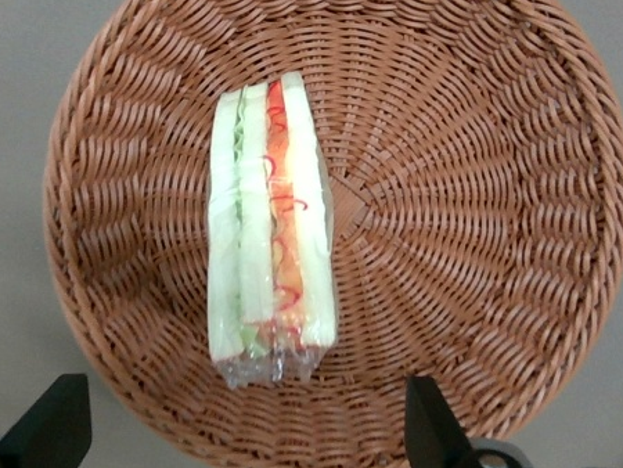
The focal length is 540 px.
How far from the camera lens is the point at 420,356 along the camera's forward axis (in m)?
0.323

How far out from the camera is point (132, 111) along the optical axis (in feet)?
0.909

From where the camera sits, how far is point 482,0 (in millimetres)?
265

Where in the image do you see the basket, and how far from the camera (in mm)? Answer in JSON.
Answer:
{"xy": [482, 205], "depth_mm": 310}

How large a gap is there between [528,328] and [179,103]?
0.750 feet

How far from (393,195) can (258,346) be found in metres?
0.143

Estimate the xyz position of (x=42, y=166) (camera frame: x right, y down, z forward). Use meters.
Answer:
(-0.157, -0.039, 0.304)

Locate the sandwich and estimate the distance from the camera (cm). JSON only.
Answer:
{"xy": [267, 233], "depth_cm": 21.7}

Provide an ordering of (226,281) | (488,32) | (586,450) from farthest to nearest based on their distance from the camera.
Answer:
(586,450)
(488,32)
(226,281)

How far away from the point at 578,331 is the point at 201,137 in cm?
22.3

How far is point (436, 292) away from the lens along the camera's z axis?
317mm

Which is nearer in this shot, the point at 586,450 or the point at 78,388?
the point at 78,388

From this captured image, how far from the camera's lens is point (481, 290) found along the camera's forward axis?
1.042 feet

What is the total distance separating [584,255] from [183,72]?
0.765ft

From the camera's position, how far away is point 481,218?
311mm

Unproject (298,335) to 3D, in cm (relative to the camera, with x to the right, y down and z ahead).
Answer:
(-0.5, 3.7, 19.9)

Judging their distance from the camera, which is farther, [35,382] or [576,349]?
[35,382]

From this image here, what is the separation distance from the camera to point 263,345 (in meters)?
0.197

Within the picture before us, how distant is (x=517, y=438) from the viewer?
0.350 metres
